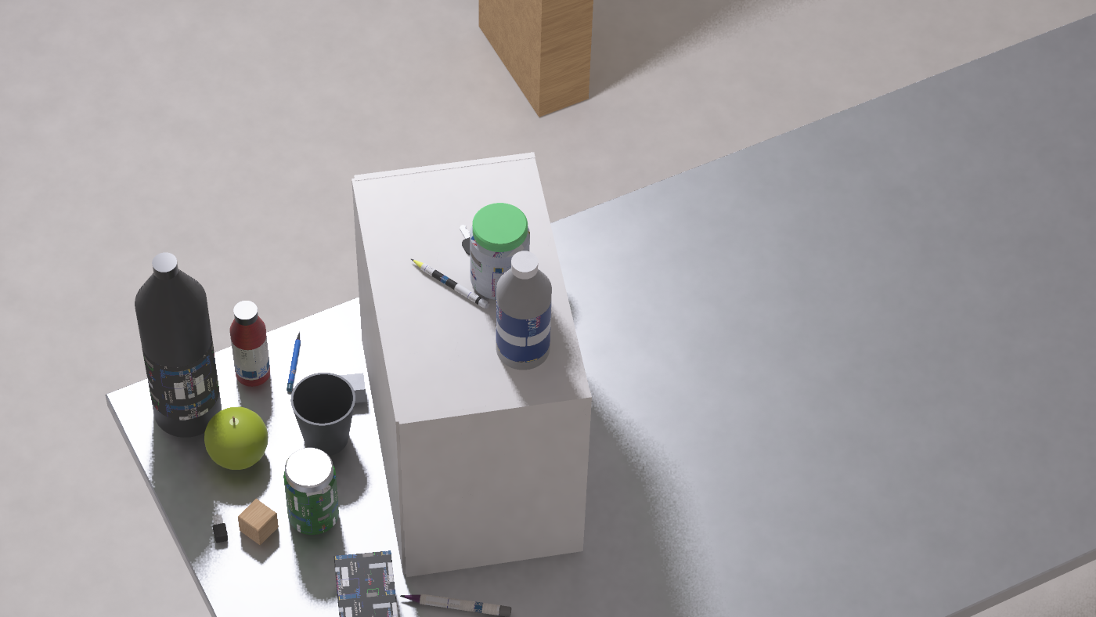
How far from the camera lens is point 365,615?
316.9 centimetres

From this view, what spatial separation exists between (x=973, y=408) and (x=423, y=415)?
0.821 m

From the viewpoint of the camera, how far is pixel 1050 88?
3.793 meters

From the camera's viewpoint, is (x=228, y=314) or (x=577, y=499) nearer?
(x=577, y=499)

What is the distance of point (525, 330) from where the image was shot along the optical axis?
300.5cm

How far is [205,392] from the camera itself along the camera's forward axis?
3.349 m

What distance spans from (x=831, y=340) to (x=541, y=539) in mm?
516

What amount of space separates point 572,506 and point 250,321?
0.483 metres

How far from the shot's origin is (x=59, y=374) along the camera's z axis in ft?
14.894

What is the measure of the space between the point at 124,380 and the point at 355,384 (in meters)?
1.207

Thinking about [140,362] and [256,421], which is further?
[140,362]

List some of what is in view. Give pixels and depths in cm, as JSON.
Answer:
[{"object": "plug", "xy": [219, 529], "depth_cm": 330.7}]

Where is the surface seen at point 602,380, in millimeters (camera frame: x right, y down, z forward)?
(71, 94, 3472)

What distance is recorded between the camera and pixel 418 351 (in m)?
3.079

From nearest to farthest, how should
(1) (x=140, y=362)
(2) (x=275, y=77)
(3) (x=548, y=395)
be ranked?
(3) (x=548, y=395)
(1) (x=140, y=362)
(2) (x=275, y=77)

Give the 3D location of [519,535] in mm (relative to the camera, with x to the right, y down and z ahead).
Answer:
(-35, 279, 3257)

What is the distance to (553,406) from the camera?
304.6cm

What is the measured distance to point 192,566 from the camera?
10.795ft
